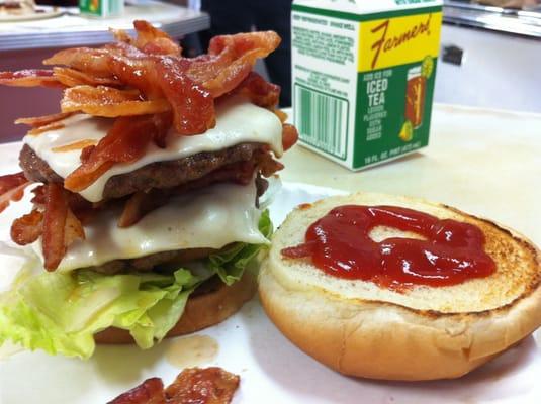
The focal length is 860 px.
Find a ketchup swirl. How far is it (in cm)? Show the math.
Position in the image: (394, 254)
Endpoints: (283, 249), (493, 262)
Span in pixels = √((493 - 283)² + (262 - 249)²) = 210 px
Physical span ≈ 8.0 cm
Depth = focal length · physical span / span in pixels = 860 · 8.0 / 210 = 32.8 cm
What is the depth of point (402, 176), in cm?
50.4
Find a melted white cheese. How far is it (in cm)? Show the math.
Position in the image: (177, 147)
Endpoints: (37, 154), (280, 125)
Span in pixels = √((280 - 37)² + (154 - 125)²) = 245 px
Physical span ≈ 9.4 cm
Depth = focal length · physical span / span in pixels = 860 · 9.4 / 245 = 33.0 cm
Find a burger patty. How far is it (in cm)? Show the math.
Position in the image: (147, 172)
Endpoints: (27, 178), (262, 147)
Span in pixels = √((262 - 27)² + (178 - 147)²) = 237 px
Physical span ≈ 8.8 cm
Depth = focal length · physical span / span in pixels = 860 · 8.8 / 237 = 31.9 cm
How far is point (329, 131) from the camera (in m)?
0.512
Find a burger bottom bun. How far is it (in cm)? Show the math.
Position in the image: (197, 311)
Endpoints: (100, 343), (256, 287)
Span in pixels = √((256 - 100)² + (343 - 287)²) = 166 px
Physical span ≈ 6.7 cm
Depth = focal length · physical span / span in pixels = 860 · 6.7 / 166 = 34.7 cm
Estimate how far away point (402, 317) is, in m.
0.301
